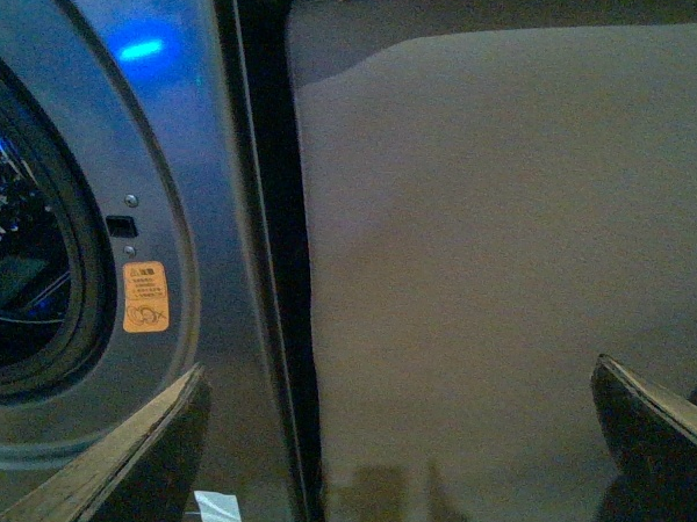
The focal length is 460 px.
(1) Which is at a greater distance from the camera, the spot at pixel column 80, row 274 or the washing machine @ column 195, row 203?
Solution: the spot at pixel column 80, row 274
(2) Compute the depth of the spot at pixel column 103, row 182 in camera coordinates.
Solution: 28.0 centimetres
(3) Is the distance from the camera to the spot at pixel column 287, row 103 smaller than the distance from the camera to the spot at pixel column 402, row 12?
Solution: nope
